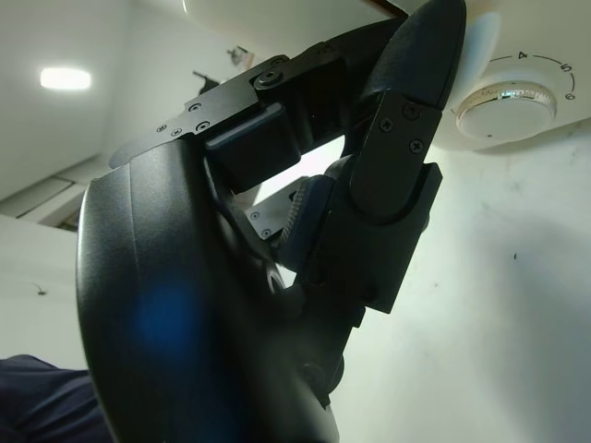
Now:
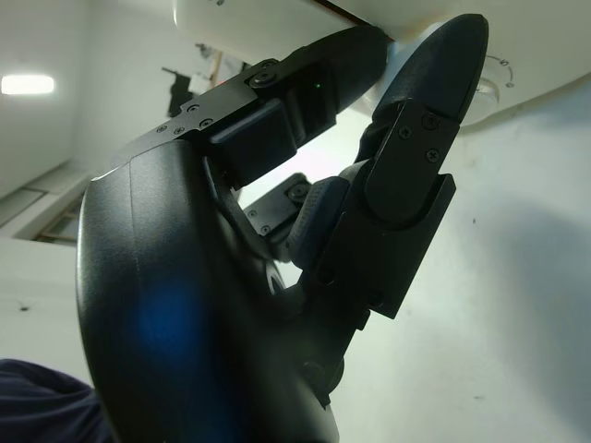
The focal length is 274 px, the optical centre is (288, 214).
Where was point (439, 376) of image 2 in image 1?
out of view
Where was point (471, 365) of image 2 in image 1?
out of view
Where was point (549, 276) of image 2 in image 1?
out of view
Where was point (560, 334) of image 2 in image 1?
out of view
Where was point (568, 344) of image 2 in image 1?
out of view
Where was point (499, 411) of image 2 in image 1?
out of view
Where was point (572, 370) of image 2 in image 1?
out of view
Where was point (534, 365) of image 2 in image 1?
out of view
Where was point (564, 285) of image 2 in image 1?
out of view
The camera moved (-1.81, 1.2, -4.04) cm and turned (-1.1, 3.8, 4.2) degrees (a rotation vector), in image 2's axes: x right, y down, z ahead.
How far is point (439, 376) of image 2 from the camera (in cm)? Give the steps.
In image 1: out of view, so can't triangulate
Depth ≈ 15.2 cm
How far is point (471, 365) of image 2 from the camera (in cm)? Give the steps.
In image 1: out of view, so can't triangulate
Depth ≈ 13.8 cm
